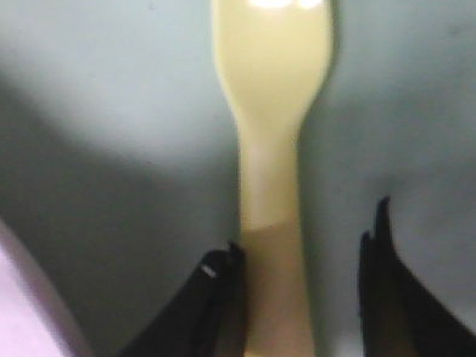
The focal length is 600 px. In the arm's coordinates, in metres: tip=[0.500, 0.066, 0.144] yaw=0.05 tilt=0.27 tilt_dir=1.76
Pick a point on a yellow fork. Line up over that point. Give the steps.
Yellow fork: pixel (270, 9)
Where the gripper would land: (303, 276)
Error right in the image ≈ -0.005 m
Error up in the image ≈ 0.055 m
Image right, in the arm's axes = (cos(yaw), sin(yaw)) = (cos(0.05), sin(0.05)) = (0.999, 0.050)
Image up, in the arm's axes = (-sin(yaw), cos(yaw)) = (-0.050, 0.999)
Move = error right × image right + error up × image up = -0.005 × (0.999, 0.050) + 0.055 × (-0.050, 0.999) = (-0.008, 0.055) m
Target = tip + move = (0.500, 0.066) + (-0.008, 0.055) = (0.492, 0.121) m
Length of the move = √((-0.008)² + 0.055²) = 0.056 m
Already lined up (within 0.02 m)? 0.056 ≥ 0.02, so no
